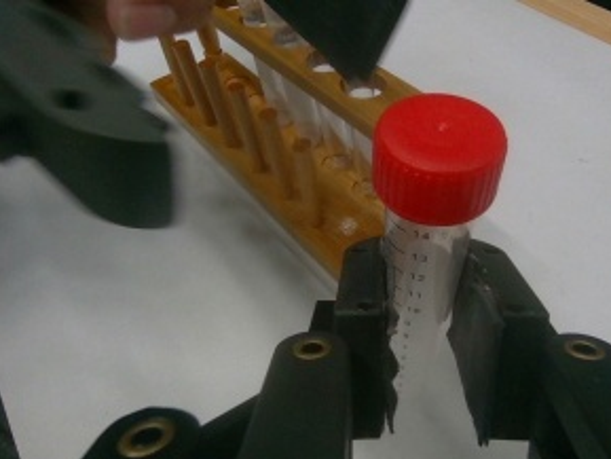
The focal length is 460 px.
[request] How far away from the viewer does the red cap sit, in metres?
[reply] 0.056 metres
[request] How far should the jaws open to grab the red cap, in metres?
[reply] 0.015 metres
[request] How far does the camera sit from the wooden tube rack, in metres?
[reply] 0.237 metres
